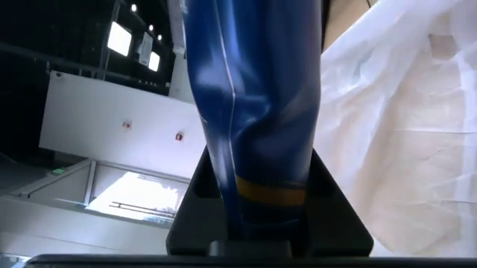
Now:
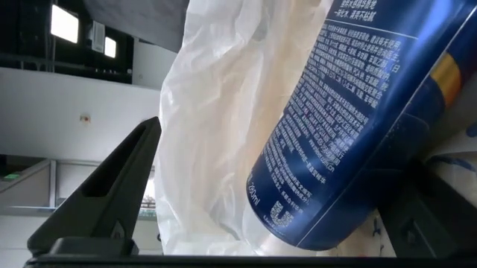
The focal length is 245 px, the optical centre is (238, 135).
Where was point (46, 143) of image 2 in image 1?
[89, 144]
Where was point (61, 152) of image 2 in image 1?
[101, 154]
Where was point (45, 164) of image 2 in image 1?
[86, 164]
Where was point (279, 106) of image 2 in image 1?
[396, 139]
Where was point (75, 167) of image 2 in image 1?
[110, 169]
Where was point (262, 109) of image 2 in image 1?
[377, 140]
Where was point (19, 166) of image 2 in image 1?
[64, 163]
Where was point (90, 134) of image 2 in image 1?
[129, 140]
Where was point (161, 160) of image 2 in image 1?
hidden
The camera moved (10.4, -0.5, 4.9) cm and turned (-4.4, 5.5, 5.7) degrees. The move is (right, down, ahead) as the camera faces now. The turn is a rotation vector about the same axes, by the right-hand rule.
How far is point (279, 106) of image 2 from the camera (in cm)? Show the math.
Match in image 1: (396, 139)
Lens distortion: small
Corrected for the turn = (396, 139) rotated by (4.4, -5.5, -5.7) degrees = (364, 107)
Parallax in x = 364 − 279 = 85 px
Pixels from centre = 364 − 238 = 126 px
Depth = (focal length × move right − pixels from centre × move ahead) / parallax = (245 × 10.4 − 126 × 4.9) / 85 = (2548 − 617.4) / 85 = 1930.6 / 85 = 22.7 cm
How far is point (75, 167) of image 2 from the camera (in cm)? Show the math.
Match in image 1: (110, 169)
Lens distortion: small
Corrected for the turn = (110, 169) rotated by (4.4, -5.5, -5.7) degrees = (83, 166)
Parallax in x = 83 − 75 = 8 px, too small to triangulate
Depth by eye ≈ 321.1 cm
